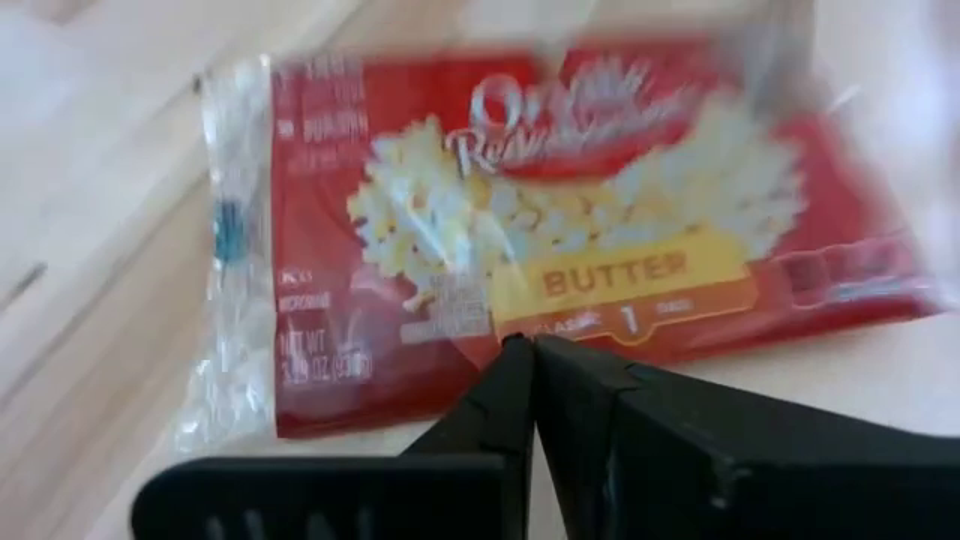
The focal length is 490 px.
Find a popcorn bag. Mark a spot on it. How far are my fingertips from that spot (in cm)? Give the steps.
Where the fingertips would meet: pixel (529, 359), depth ≈ 11.0 cm
Popcorn bag: pixel (608, 194), depth ≈ 14.2 cm
Ahead = object depth − fingertip depth = 14.2 − 11.0 = 3.2 cm
Right of the fingertips ≈ 2.6 cm
Down from the fingertips ≈ -4.3 cm
Distance = √(ahead² + right² + down²) = √(3.2² + 2.6² + (-4.3)²) = 6.0 cm
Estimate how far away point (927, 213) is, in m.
0.168
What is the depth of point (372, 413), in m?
0.123
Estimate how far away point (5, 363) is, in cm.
11.1
